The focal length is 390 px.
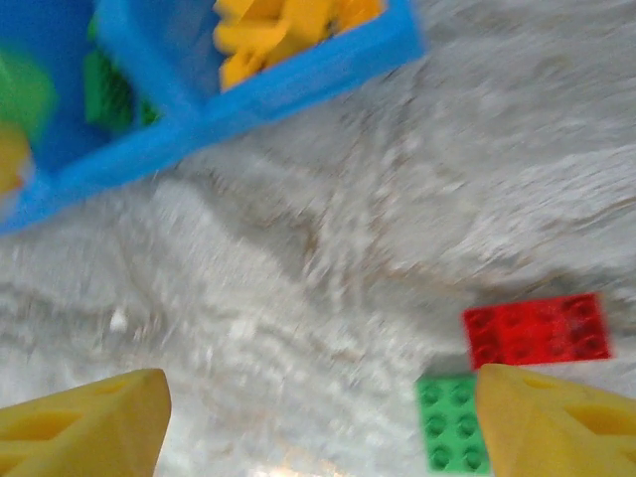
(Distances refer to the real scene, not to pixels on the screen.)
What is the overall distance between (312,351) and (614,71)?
0.241 m

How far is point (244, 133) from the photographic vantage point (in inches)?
12.07

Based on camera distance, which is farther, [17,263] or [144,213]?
[17,263]

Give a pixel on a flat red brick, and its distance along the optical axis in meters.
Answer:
(536, 329), 0.193 meters

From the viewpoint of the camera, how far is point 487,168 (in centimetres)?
23.0

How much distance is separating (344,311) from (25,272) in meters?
0.362

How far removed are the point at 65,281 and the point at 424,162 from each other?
35.6cm

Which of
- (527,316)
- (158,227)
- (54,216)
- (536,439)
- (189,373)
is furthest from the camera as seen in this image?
(54,216)

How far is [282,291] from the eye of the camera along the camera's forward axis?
0.911ft

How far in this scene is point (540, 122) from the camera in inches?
8.69

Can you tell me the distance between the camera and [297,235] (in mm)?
278

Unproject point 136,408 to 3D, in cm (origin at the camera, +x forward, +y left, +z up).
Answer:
(7.9, 3.7, -3.5)

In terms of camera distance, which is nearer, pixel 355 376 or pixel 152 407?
pixel 152 407

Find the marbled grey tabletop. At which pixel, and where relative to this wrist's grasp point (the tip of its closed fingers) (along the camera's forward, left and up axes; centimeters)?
[298,278], offset (18.0, 1.6, 0.7)

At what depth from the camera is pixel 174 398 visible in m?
0.307

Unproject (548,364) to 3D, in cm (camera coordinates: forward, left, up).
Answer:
(19.0, -11.3, -6.2)

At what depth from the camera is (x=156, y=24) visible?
0.767 ft

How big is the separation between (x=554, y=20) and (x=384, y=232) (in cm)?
15.8

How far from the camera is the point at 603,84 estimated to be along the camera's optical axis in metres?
0.210
